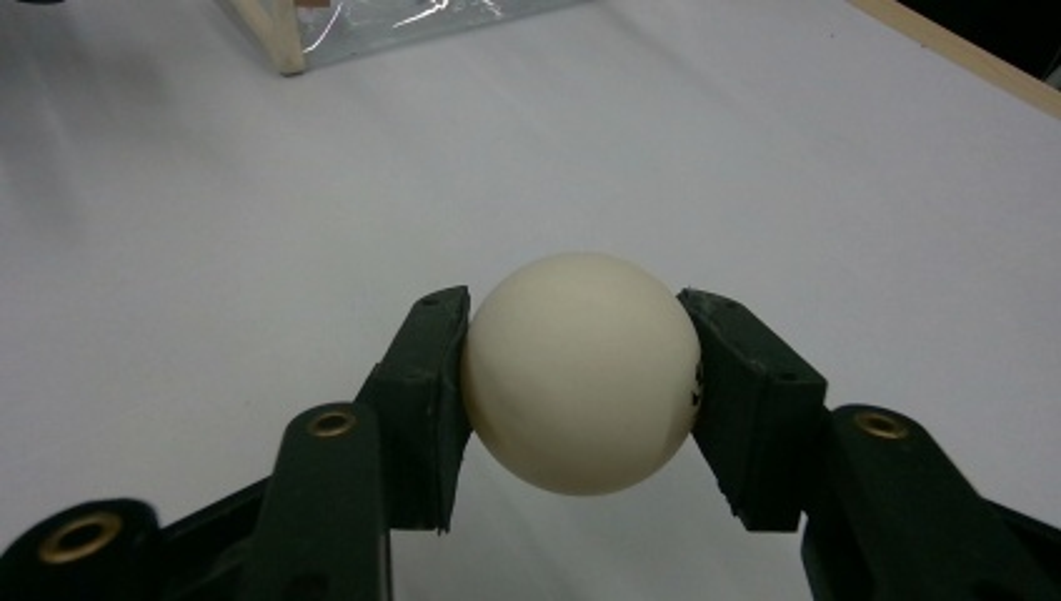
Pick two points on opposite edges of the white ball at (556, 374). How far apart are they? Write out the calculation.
Physical span ≈ 3.1 cm
Edges: (464, 374), (694, 374)
Span in pixels = 694 − 464 = 230 px
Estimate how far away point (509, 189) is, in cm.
21.9
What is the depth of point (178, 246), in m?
0.18
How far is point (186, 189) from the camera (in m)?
0.20
